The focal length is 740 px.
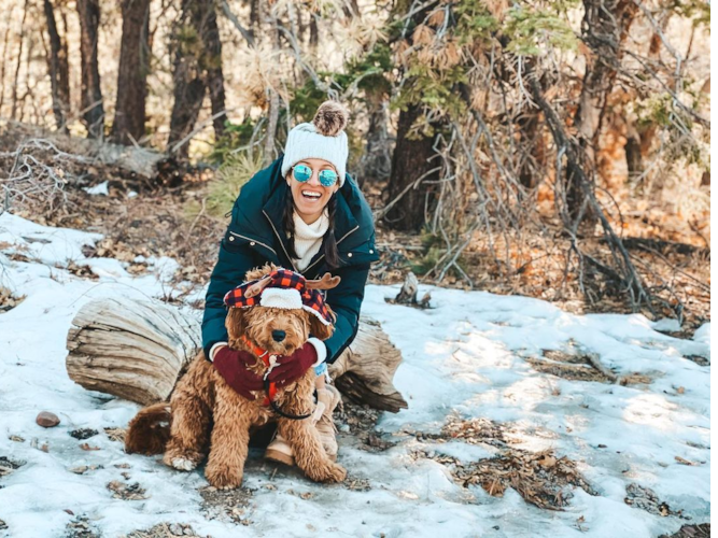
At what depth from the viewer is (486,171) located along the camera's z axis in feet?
25.1

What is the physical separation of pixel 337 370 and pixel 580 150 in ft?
14.7

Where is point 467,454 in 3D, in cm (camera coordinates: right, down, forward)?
(56, 96, 385)

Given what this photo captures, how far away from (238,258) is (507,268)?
4268 millimetres

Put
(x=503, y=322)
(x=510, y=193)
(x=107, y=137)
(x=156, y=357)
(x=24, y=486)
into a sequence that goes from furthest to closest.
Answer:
(x=107, y=137), (x=510, y=193), (x=503, y=322), (x=156, y=357), (x=24, y=486)

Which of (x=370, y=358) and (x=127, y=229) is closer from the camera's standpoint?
(x=370, y=358)

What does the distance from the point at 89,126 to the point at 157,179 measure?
2.41m

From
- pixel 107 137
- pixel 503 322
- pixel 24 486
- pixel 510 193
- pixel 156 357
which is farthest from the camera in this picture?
pixel 107 137

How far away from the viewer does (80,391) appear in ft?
13.4

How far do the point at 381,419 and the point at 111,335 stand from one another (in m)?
1.58

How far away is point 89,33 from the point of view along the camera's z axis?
35.1 ft

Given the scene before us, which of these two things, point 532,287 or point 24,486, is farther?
point 532,287

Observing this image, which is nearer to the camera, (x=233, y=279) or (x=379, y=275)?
(x=233, y=279)

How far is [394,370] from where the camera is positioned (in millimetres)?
4459

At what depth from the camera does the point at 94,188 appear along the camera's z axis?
27.4ft

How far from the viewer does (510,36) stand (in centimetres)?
575

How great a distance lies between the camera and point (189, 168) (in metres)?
9.70

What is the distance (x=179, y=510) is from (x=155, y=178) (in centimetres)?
641

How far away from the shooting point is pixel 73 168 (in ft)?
28.4

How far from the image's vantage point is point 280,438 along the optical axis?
346 cm

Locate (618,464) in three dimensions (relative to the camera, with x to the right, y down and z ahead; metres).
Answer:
(1.34, 1.01, 3.86)

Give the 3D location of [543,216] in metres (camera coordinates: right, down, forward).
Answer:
(2.28, -0.65, 9.21)

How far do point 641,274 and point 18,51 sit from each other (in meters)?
12.5
